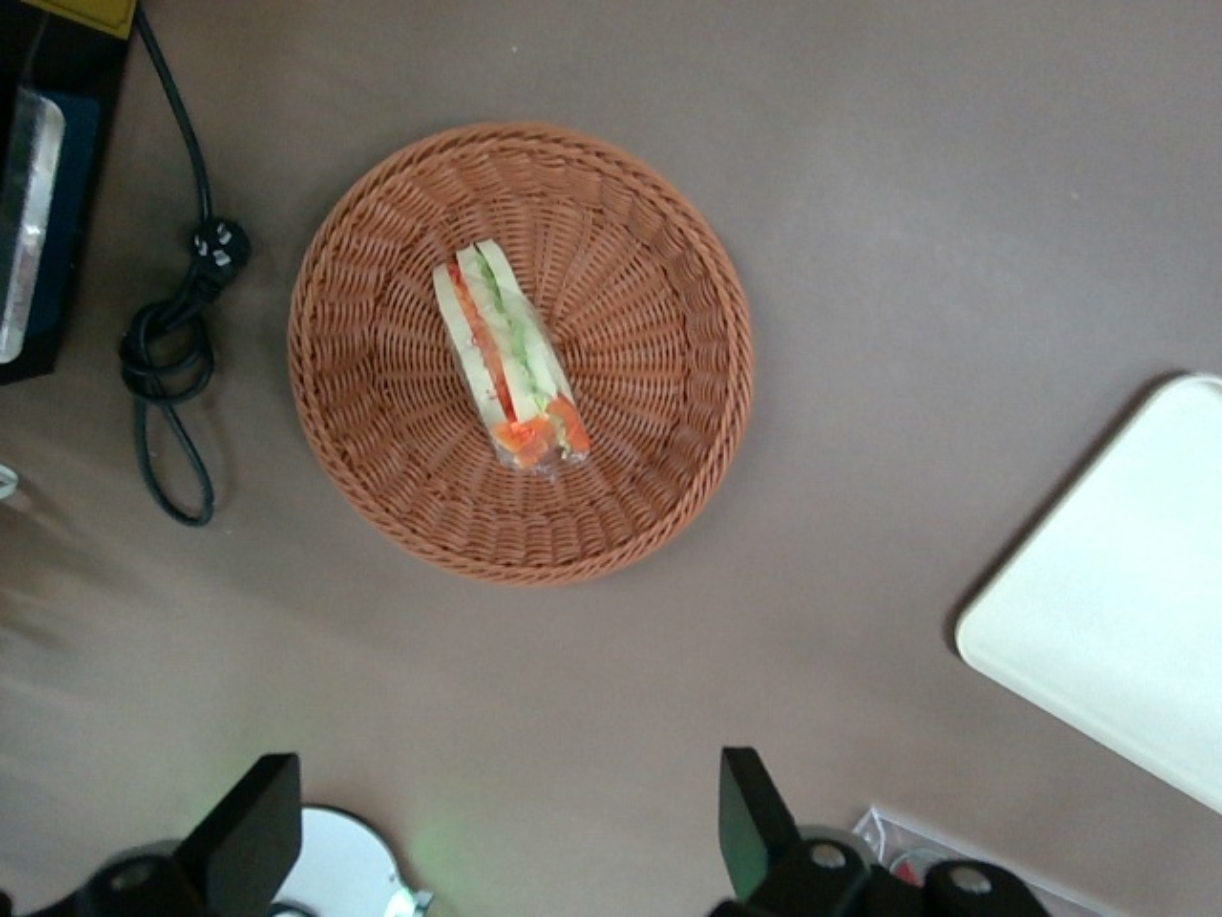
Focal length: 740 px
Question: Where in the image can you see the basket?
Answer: <652, 459>

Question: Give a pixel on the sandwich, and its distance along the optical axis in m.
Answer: <506, 360>, 0.413 m

